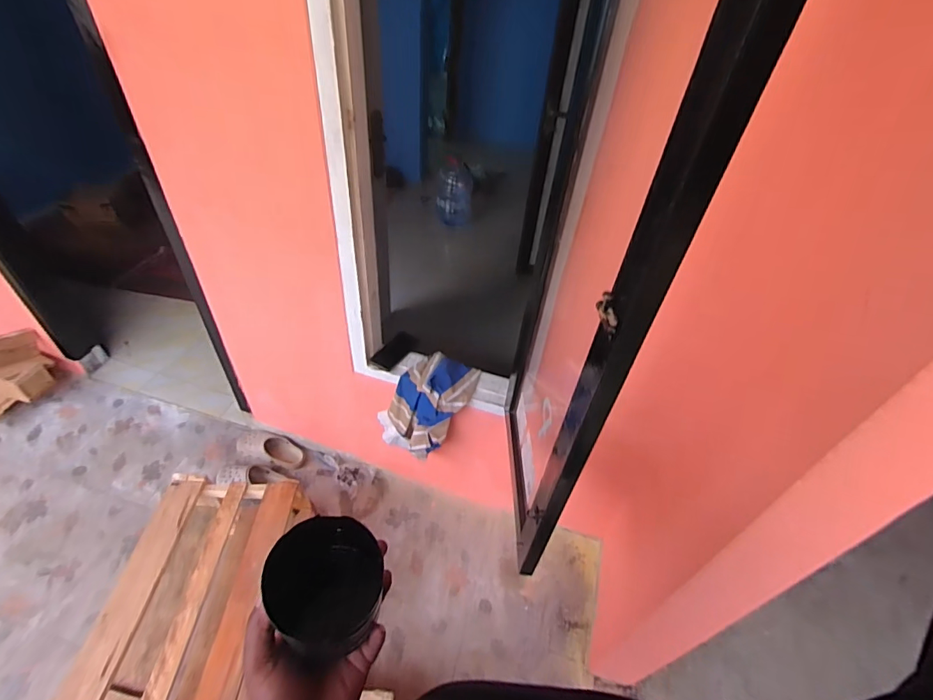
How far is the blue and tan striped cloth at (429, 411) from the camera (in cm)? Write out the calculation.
Endpoints: (451, 359), (401, 447)
True size ≈ 31.2 cm
Size in the image = √((451 - 401)² + (447 - 359)²) = 101 px
Focal length ≈ 450 px
Distance = focal length × true size / size in the image = 450 × 31.2 / 101 = 139.0 cm
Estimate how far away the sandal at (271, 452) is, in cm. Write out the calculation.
Endpoints: (238, 439), (306, 458)
True size ≈ 27.1 cm
Size in the image = √((306 - 238)² + (458 - 439)²) = 71 px
Distance = focal length × true size / size in the image = 450 × 27.1 / 71 = 171.8 cm
